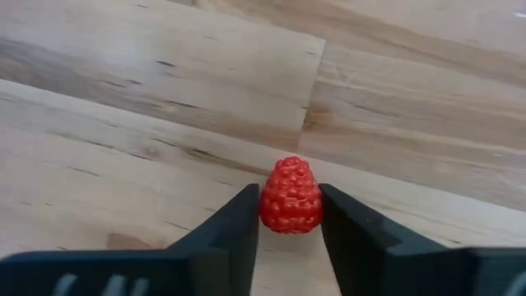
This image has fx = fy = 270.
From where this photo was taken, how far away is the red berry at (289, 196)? About 8.8 cm.
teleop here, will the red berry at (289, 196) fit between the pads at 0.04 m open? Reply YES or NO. YES.
